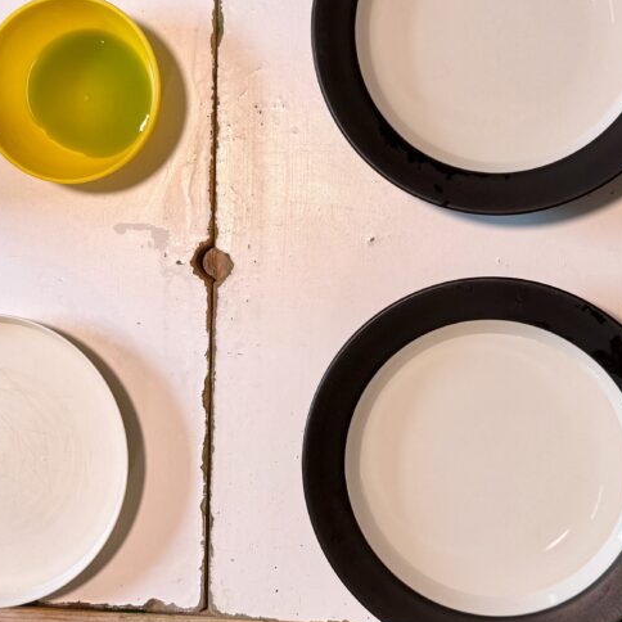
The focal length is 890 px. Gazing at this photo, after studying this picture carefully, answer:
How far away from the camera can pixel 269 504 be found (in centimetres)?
82

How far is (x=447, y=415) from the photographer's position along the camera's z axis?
2.57 ft

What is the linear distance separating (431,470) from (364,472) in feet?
0.19

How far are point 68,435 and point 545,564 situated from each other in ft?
1.43

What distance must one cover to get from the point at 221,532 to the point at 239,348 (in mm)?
168

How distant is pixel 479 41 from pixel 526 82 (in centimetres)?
5

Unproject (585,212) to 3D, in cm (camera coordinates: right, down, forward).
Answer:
(24, -9, 79)

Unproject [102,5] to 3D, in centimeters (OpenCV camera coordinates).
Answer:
(-18, -27, 76)

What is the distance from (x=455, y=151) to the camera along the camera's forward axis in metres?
0.77

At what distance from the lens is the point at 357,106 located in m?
0.75

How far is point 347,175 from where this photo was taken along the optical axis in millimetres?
811

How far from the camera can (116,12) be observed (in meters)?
0.75

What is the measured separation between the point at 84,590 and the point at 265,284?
0.33 meters

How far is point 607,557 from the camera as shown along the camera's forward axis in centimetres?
77

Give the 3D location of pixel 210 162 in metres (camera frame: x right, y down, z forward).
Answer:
(-0.09, -0.14, 0.82)

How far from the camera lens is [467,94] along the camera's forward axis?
2.52 feet

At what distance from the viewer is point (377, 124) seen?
2.48 feet

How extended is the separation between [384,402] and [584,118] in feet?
0.97
